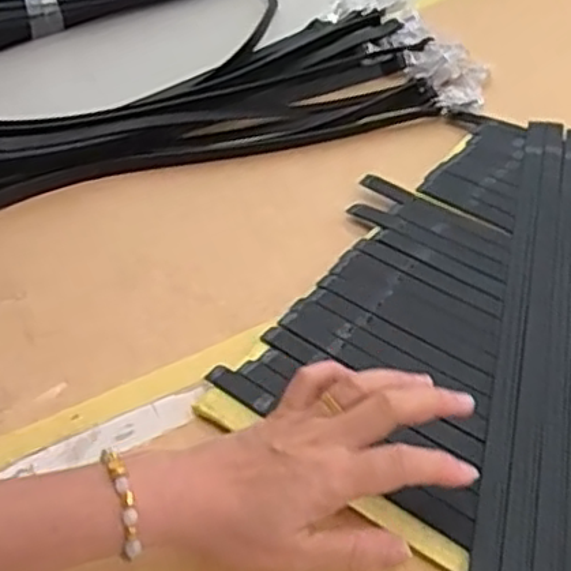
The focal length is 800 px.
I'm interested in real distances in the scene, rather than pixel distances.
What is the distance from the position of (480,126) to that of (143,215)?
1.024 feet

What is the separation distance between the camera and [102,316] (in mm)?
606

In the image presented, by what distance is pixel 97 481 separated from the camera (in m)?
0.42

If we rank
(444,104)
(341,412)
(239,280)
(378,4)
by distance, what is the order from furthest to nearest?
(378,4) > (444,104) > (239,280) > (341,412)

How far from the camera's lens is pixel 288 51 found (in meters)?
0.83

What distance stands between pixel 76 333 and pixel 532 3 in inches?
24.39

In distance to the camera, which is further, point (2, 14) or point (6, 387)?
point (2, 14)

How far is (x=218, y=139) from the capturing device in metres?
0.75

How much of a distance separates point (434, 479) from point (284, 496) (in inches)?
3.13

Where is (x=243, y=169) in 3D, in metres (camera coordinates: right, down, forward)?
(-0.038, -0.106, 0.724)

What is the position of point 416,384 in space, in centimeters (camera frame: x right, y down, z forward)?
(7.3, 5.5, 44.1)

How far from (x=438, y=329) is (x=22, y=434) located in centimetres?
28.6

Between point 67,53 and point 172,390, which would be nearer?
point 172,390

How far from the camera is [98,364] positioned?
570 millimetres

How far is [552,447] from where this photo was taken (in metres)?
0.48

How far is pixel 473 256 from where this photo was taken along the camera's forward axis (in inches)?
23.69

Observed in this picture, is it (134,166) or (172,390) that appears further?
(134,166)

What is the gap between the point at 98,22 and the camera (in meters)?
0.93

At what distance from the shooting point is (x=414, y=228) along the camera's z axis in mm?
631

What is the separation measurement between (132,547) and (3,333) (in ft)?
0.83

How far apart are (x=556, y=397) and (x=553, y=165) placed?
9.68 inches

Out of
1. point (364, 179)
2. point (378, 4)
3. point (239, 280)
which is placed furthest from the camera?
point (378, 4)

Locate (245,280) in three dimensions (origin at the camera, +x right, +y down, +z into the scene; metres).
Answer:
(-0.030, -0.004, 0.607)
